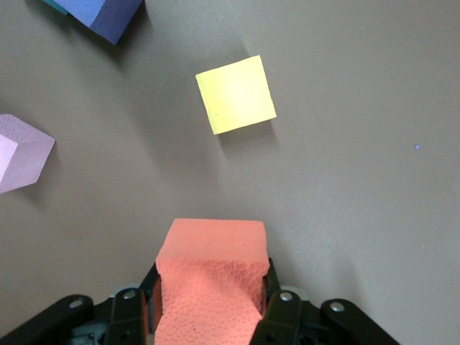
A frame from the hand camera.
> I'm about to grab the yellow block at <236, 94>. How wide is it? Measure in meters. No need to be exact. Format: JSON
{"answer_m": 0.06}
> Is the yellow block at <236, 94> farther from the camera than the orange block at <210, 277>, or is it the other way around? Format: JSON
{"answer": "yellow block"}
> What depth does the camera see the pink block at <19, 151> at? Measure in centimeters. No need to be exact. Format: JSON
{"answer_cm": 29}
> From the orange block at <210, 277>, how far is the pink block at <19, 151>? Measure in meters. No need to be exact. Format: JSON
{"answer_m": 0.27}
